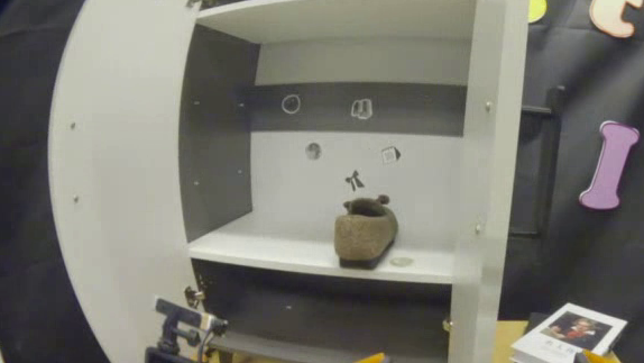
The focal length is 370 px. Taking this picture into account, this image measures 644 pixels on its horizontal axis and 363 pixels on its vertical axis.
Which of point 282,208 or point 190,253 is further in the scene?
point 282,208

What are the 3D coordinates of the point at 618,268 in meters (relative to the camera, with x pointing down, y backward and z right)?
(0.281, -0.742, 0.838)

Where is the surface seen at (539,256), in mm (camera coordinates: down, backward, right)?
(241, -850, 600)

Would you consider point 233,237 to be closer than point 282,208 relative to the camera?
Yes

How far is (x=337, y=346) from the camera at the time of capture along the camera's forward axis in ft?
1.895

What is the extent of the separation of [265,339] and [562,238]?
2.723 feet

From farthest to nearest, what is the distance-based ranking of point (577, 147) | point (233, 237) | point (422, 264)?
point (577, 147), point (233, 237), point (422, 264)

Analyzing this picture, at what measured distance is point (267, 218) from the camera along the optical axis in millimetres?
825

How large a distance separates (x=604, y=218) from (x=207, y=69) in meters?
1.080

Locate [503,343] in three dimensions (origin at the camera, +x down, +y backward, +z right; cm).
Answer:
(43.4, -67.9, 39.5)

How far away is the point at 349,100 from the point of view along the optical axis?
782 millimetres

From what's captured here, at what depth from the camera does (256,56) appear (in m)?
0.816

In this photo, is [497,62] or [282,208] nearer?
[497,62]

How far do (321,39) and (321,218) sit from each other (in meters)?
0.455

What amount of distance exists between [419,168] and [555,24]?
66.9 cm

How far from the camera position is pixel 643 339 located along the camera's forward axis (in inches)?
27.19

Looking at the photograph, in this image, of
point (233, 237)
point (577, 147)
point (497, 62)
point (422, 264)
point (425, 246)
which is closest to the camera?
point (497, 62)

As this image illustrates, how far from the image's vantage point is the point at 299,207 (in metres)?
0.845

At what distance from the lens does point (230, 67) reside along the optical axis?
725mm

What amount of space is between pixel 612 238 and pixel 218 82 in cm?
110.9

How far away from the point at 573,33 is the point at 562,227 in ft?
2.201

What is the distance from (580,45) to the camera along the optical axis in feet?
2.521

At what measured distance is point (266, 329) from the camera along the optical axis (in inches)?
25.62
